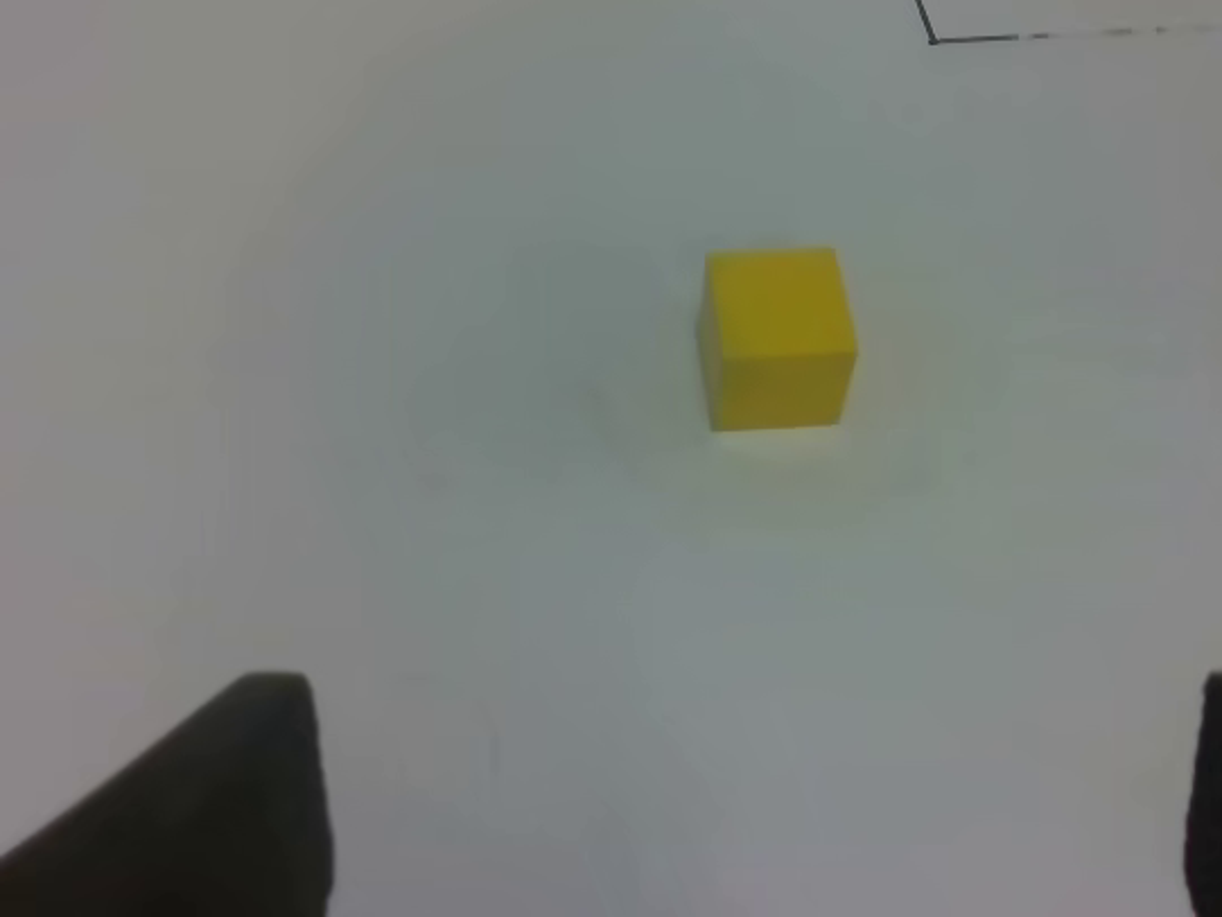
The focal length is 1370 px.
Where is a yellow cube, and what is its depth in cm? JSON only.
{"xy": [775, 324], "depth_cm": 39.6}
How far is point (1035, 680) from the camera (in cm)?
37.9
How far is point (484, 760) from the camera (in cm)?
35.3
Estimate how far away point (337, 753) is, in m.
0.351
